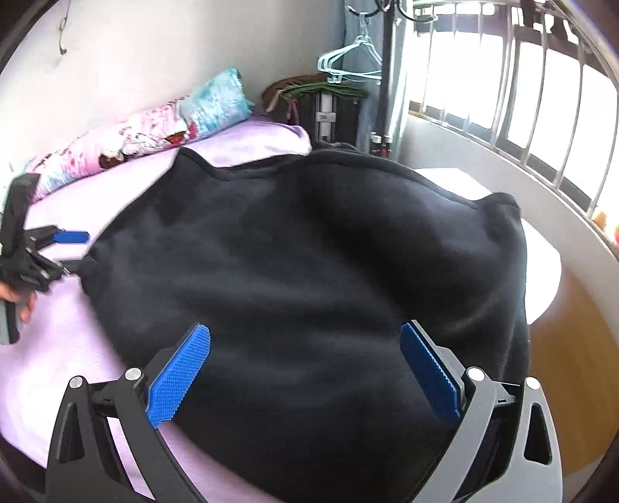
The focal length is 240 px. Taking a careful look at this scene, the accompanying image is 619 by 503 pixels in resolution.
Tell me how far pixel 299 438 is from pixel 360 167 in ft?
0.678

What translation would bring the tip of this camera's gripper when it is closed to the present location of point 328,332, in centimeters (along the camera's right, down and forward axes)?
(1.4, 1.1, 2.0)

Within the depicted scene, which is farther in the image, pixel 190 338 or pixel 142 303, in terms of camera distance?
pixel 142 303

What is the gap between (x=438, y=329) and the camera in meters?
0.129

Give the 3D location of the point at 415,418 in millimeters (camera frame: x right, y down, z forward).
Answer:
(57, 82, 94)

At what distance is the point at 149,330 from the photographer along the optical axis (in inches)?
6.62

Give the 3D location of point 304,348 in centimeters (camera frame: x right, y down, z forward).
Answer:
(0.0, 5.6, 14.5)

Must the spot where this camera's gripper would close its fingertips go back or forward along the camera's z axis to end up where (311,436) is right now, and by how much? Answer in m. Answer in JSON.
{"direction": "back", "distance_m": 0.028}

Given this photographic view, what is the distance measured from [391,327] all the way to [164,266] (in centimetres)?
23.0

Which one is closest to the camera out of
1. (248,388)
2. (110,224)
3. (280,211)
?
(248,388)

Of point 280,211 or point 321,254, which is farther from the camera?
point 280,211

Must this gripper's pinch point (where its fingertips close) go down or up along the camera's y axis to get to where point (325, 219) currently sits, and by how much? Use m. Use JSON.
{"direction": "up", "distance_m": 0.070}

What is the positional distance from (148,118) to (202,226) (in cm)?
96.8

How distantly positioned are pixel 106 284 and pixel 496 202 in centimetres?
41.1

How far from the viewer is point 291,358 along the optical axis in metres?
0.142

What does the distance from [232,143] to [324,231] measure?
2.042 ft

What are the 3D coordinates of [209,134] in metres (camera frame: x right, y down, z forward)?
(-0.386, -0.505, 0.827)

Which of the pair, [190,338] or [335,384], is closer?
[190,338]

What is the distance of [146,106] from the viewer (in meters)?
0.893

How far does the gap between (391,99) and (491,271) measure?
0.601 meters

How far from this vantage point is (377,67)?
0.627 meters

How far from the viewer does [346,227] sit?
18.7cm

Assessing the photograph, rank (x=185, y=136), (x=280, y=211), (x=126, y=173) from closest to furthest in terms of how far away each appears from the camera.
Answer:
(x=280, y=211)
(x=126, y=173)
(x=185, y=136)

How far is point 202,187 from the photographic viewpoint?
1.012ft

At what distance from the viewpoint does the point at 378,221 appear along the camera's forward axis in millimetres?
173

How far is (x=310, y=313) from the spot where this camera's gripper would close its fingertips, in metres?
0.033

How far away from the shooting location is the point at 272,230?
220 millimetres
